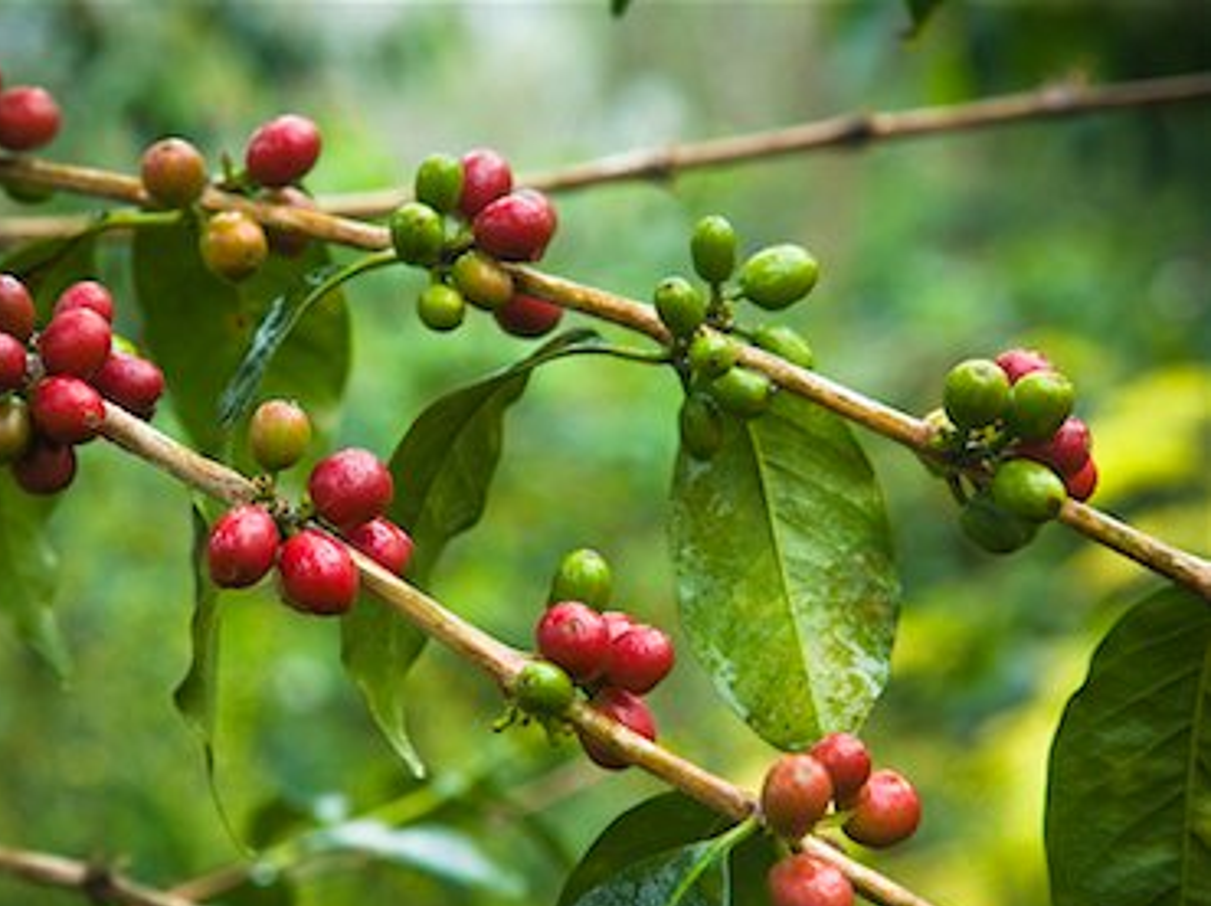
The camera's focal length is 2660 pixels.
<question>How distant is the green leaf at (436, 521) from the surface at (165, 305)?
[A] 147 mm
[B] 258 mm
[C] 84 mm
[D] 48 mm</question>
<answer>[C]</answer>
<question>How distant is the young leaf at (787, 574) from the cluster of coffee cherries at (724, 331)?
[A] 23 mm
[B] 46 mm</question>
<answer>[B]</answer>
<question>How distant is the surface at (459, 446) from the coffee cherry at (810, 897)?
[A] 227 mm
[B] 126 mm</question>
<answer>[B]</answer>
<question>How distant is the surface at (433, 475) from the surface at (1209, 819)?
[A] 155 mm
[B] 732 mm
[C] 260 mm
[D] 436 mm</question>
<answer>[A]</answer>
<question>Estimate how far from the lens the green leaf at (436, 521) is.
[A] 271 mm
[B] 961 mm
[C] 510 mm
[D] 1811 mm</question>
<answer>[C]</answer>
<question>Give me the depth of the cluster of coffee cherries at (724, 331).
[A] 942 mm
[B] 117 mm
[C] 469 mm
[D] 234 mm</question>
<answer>[C]</answer>
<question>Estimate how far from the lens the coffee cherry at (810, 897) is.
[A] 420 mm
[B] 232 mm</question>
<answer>[A]</answer>
